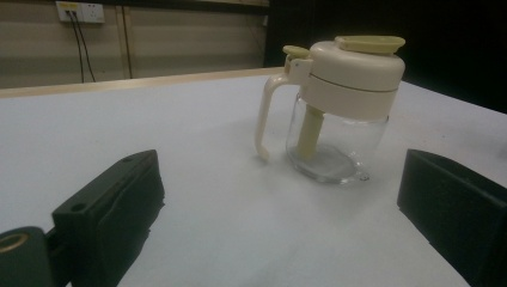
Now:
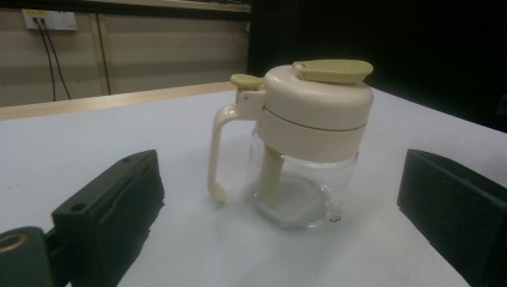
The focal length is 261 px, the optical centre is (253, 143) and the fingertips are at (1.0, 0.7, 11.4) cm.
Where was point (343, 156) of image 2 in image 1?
[376, 115]
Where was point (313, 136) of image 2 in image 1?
[352, 96]
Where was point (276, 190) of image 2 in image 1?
[314, 150]
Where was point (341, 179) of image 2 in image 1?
[372, 139]
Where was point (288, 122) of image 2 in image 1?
[332, 84]
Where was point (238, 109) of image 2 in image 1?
[288, 75]
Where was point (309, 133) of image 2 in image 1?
[349, 93]
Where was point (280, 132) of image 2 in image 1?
[324, 93]
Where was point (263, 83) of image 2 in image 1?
[310, 53]
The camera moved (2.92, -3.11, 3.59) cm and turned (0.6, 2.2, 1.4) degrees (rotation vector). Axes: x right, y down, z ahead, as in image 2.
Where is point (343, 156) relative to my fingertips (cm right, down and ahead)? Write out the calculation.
Same point in image 1: (376, 115)
Lens distortion: small
Corrected for the turn = (376, 115) rotated by (-0.6, -2.2, -1.4) degrees = (363, 115)
Shift in y = 115 − 156 = -41 px
Pixels from centre = 115 − 143 = -28 px
Depth = (focal length × move down − pixels from centre × move ahead) ÷ shift = (261 × (-3.11) − (-28) × 3.59) ÷ (-41) = (-811.71 − (-100.52)) ÷ (-41) = -711.19 ÷ (-41) = 17.3 cm
Right of the camera = (x − centre x) × depth ÷ focal length = (343 − 253) × 17.3 ÷ 261 = 6.0 cm
Down from the camera = (y − centre y) × depth ÷ focal length = (156 − 143) × 17.3 ÷ 261 = 0.9 cm
Offset = (right, down, depth) − fingertips = (6.0, 0.9, 17.3) − (1.0, 0.7, 11.4) = (5.0, 0.2, 5.9) cm
Is that point where the fingertips would close? no
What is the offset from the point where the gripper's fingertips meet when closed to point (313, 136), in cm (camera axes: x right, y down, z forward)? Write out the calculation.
Same point in image 1: (352, 96)
Lens distortion: small
Corrected for the turn = (352, 96) rotated by (-0.6, -2.2, -1.4) degrees = (339, 97)
Shift in y = 97 − 136 = -39 px
Pixels from centre = 97 − 143 = -46 px
Depth = (focal length × move down − pixels from centre × move ahead) ÷ shift = (261 × (-3.11) − (-46) × 3.59) ÷ (-39) = (-811.71 − (-165.14)) ÷ (-39) = -646.57 ÷ (-39) = 16.6 cm
Right of the camera = (x − centre x) × depth ÷ focal length = (313 − 253) × 16.6 ÷ 261 = 3.8 cm
Down from the camera = (y − centre y) × depth ÷ focal length = (136 − 143) × 16.6 ÷ 261 = -0.4 cm
Offset = (right, down, depth) − fingertips = (3.8, -0.4, 16.6) − (1.0, 0.7, 11.4) = (2.8, -1.1, 5.2) cm
Is that point where the fingertips would close? no
